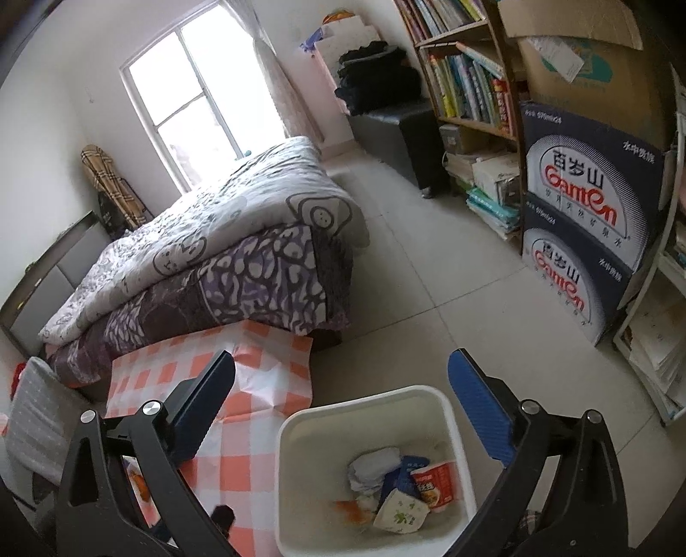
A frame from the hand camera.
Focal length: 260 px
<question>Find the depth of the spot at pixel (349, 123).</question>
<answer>204.3 centimetres</answer>
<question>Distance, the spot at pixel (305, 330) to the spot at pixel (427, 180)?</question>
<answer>86.6 centimetres</answer>
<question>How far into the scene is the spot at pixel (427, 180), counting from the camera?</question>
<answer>104.5 centimetres</answer>
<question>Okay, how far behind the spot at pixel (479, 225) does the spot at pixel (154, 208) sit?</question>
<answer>140.0 centimetres</answer>
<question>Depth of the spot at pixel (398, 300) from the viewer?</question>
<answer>76.7 centimetres</answer>
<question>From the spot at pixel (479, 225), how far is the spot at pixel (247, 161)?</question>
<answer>130.3 centimetres</answer>
